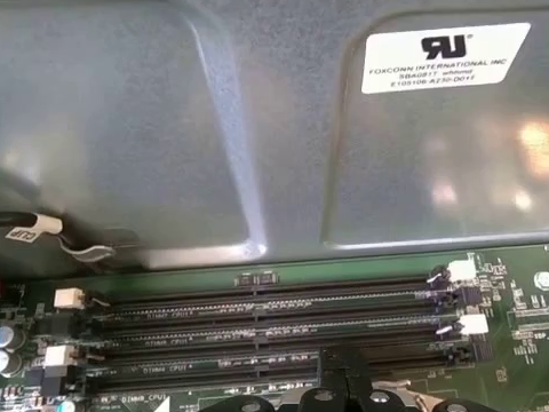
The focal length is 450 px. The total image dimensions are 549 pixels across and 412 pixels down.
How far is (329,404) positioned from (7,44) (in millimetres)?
100

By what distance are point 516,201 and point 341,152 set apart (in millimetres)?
75

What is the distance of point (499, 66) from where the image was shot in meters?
0.089

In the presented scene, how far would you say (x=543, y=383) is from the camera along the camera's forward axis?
0.526ft

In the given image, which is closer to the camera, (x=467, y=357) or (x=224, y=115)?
(x=224, y=115)

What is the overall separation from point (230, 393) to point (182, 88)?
0.386 feet

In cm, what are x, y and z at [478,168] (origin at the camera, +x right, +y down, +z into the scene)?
(5.9, -1.1, 12.7)

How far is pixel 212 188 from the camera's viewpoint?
5.42 inches

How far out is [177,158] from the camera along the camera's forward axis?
4.80 inches

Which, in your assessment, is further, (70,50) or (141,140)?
(141,140)

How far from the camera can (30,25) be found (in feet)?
0.264

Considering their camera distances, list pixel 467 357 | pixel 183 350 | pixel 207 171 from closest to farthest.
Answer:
1. pixel 207 171
2. pixel 467 357
3. pixel 183 350

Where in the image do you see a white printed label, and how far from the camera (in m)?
(445,58), 0.086 m

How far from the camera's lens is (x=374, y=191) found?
137mm

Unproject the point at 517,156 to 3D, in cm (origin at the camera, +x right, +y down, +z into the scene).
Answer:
(6.8, -1.4, 12.2)

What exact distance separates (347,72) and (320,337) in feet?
0.369

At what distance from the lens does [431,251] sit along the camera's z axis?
7.13 inches

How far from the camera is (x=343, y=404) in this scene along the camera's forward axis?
10.6 centimetres
